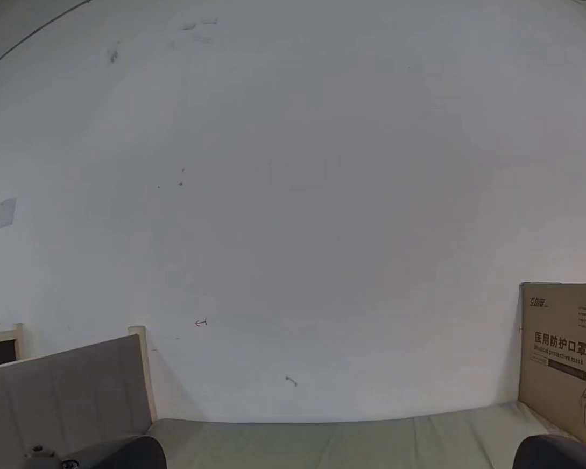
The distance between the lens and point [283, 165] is 114.6 centimeters.
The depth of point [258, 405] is 101.1 centimeters.
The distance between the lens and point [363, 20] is 123.1 centimeters.
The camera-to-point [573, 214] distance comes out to 95.3 centimeters.
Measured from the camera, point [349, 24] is 123.4 centimeters away.
